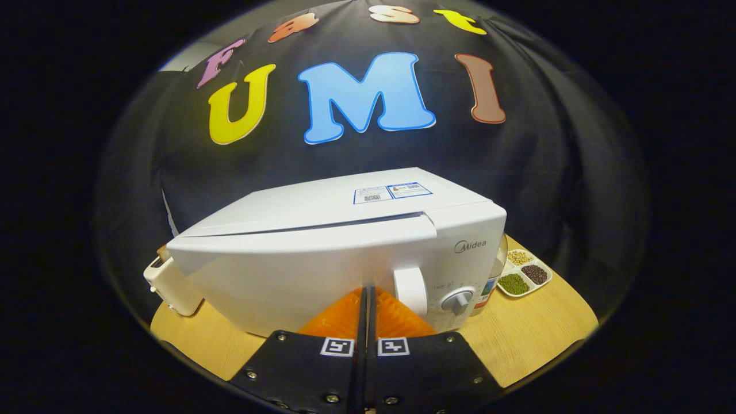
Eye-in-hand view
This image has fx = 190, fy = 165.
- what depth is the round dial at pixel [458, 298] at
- Approximately 0.158 meters.
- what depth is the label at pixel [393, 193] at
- Approximately 0.198 meters.
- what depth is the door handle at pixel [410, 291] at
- Approximately 0.121 meters.
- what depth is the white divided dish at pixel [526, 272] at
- Approximately 0.290 meters.
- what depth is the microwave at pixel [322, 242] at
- Approximately 0.124 meters.
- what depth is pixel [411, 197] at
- Approximately 0.178 meters.
